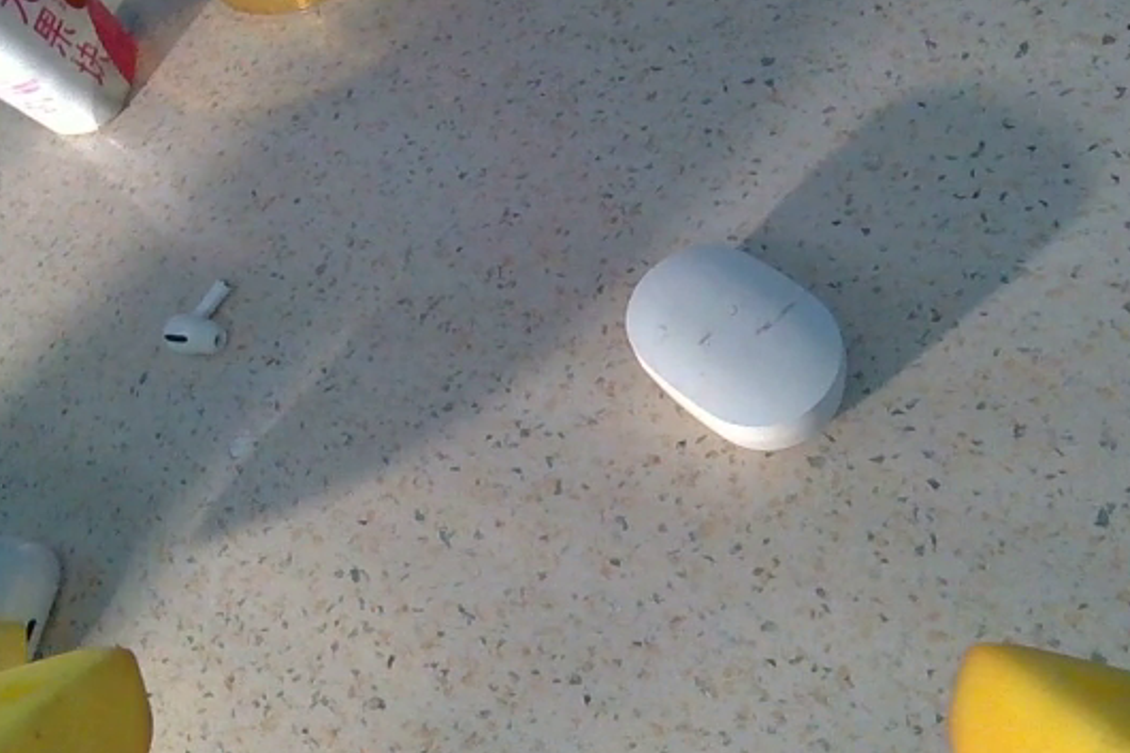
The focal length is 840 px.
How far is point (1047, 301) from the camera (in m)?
0.206
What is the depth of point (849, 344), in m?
0.222
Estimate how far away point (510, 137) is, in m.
0.299
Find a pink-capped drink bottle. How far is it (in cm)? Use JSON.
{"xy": [33, 1], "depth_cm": 35.8}
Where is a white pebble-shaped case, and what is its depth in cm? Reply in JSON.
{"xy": [738, 346], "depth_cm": 20.4}
